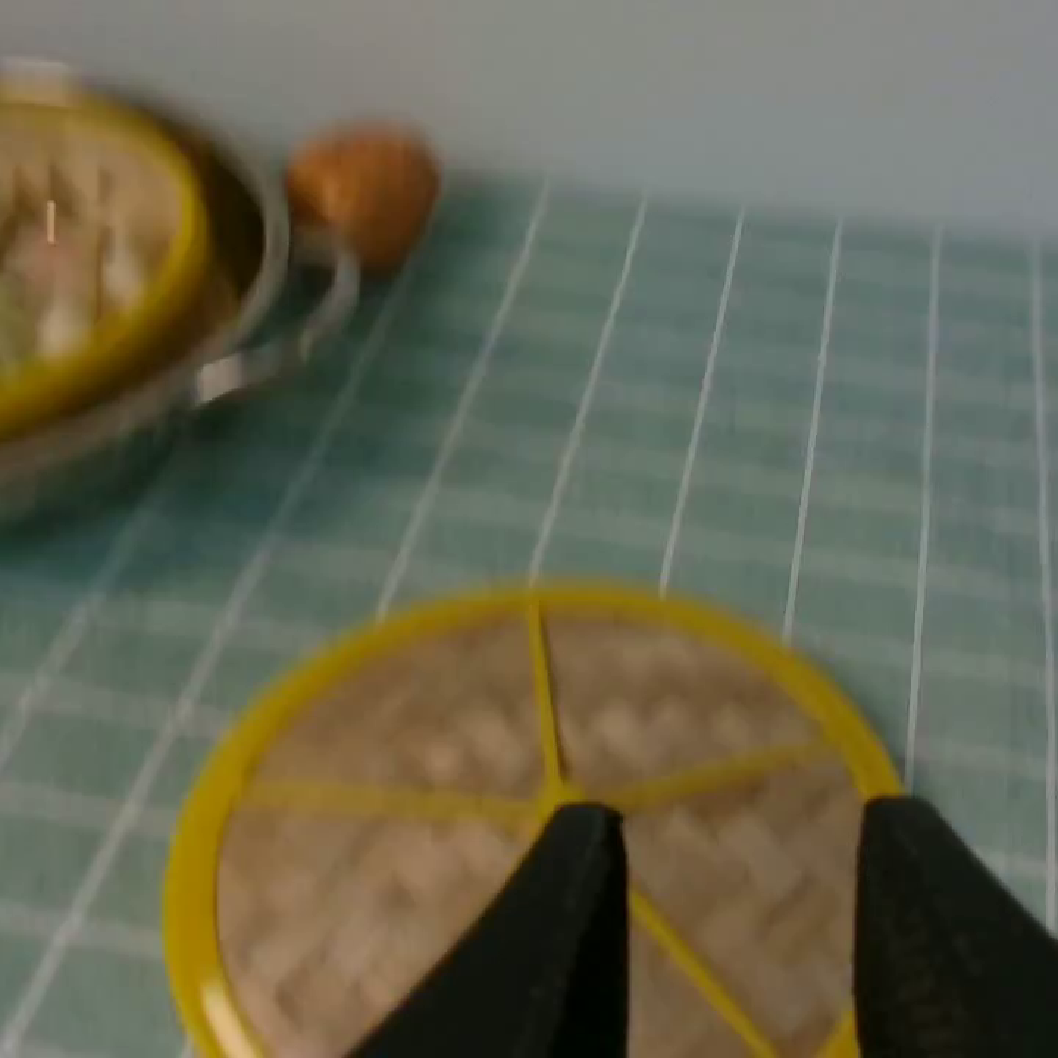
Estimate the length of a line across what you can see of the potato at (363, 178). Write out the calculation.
Actual size ≈ 5.2 cm
Edges: (316, 140), (424, 228)
Apparent size = √((424 - 316)² + (228 - 140)²) = 139 px
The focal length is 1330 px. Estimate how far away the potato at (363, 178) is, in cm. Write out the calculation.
Depth = focal length · actual size / apparent size = 1330 · 5.2 / 139 = 49.8 cm
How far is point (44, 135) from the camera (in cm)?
50.1
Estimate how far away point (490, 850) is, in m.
0.365
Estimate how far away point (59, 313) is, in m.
0.454
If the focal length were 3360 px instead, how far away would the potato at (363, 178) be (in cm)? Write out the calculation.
Depth = focal length · actual size / apparent size = 3360 · 5.2 / 139 = 125.7 cm
